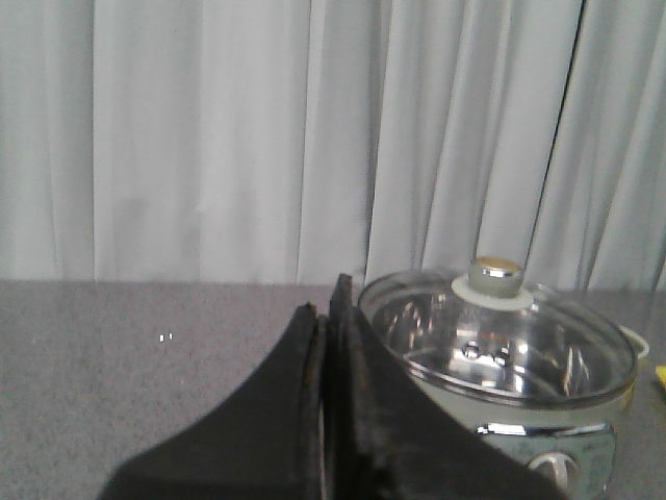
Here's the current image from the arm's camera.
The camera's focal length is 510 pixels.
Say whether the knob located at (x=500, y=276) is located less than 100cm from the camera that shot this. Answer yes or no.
Yes.
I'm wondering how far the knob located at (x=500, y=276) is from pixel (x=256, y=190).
Approx. 46.4cm.
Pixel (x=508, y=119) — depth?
Approx. 81.9cm.
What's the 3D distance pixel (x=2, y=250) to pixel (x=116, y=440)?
Approx. 45.4cm.
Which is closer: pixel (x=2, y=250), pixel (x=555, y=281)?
Pixel (x=2, y=250).
